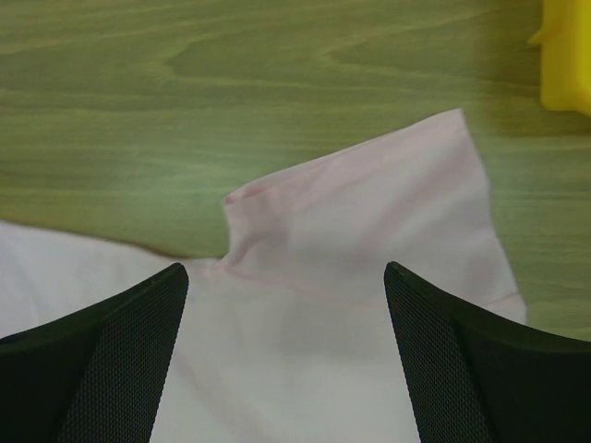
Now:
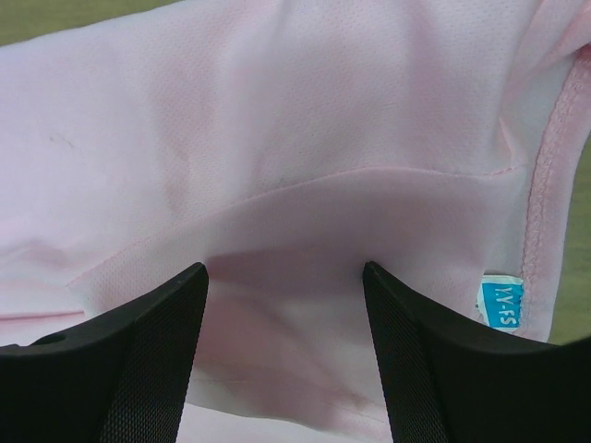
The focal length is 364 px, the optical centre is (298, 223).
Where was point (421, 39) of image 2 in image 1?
[458, 157]
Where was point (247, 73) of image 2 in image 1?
[352, 167]
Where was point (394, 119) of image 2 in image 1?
[442, 200]
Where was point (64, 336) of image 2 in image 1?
on the gripper
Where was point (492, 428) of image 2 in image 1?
on the gripper
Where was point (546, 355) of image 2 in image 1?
on the gripper
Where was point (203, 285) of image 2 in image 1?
on the gripper
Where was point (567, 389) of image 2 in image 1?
on the gripper
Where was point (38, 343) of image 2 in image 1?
on the gripper
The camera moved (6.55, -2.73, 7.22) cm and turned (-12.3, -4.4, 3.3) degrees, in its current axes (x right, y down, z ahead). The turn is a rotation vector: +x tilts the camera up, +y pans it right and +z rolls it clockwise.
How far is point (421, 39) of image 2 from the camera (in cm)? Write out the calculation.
Same point in image 1: (458, 157)
Lens distortion: small
Without the rotation = (458, 157) rotated by (12.3, 4.4, -3.3) degrees = (499, 56)
Parallax in x = 499 − 421 = 78 px
Pixels from centre = 499 − 298 = 201 px
Depth = (focal length × move right − pixels from centre × move ahead) / parallax = (364 × 6.55 − 201 × 7.22) / 78 = (2384.2 − 1451.22) / 78 = 932.98 / 78 = 12.0 cm
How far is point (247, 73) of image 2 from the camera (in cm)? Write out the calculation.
Same point in image 1: (352, 167)
Lens distortion: small
Without the rotation = (352, 167) rotated by (12.3, 4.4, -3.3) degrees = (379, 77)
Parallax in x = 379 − 247 = 132 px
Pixels from centre = 379 − 298 = 81 px
Depth = (focal length × move right − pixels from centre × move ahead) / parallax = (364 × 6.55 − 81 × 7.22) / 132 = (2384.2 − 584.82) / 132 = 1799.38 / 132 = 13.6 cm
